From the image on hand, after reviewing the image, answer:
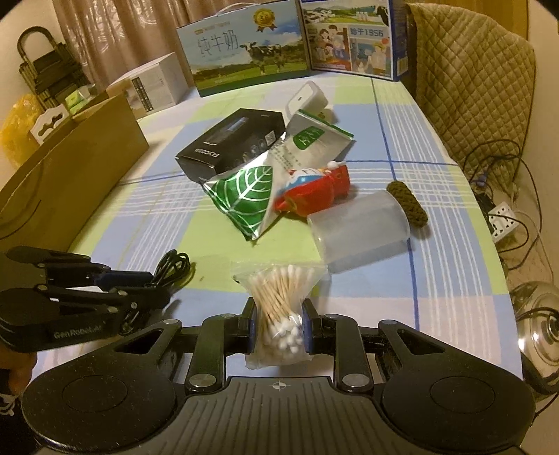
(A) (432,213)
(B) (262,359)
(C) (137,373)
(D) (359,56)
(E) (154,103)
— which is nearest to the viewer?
(C) (137,373)

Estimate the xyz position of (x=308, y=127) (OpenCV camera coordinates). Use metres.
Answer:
(0.036, -0.136, 0.291)

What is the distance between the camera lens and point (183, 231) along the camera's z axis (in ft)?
0.899

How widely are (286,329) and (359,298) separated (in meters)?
0.083

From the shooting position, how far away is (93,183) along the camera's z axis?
0.338 metres

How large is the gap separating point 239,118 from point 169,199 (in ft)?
0.475

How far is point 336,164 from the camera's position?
0.230m

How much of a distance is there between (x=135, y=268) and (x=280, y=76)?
516 mm

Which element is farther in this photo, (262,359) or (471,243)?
(471,243)

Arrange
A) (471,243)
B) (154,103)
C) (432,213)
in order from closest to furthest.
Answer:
(471,243) → (432,213) → (154,103)

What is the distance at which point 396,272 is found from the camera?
0.638ft

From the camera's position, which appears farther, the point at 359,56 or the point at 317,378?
the point at 359,56

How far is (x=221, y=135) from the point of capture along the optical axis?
304 mm

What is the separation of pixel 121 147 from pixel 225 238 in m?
0.303

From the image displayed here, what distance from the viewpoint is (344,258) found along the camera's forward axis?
0.705ft

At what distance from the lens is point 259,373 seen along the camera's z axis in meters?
0.150

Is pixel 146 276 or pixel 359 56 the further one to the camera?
pixel 359 56

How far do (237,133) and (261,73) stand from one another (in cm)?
33.5

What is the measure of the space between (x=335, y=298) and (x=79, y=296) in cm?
18.2

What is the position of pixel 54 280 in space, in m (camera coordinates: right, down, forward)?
(-0.178, 0.031, 0.150)

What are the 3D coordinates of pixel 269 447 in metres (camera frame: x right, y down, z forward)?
(-0.002, 0.038, 0.038)

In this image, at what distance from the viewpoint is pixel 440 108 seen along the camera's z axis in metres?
0.510

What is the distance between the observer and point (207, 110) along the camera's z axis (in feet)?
1.629
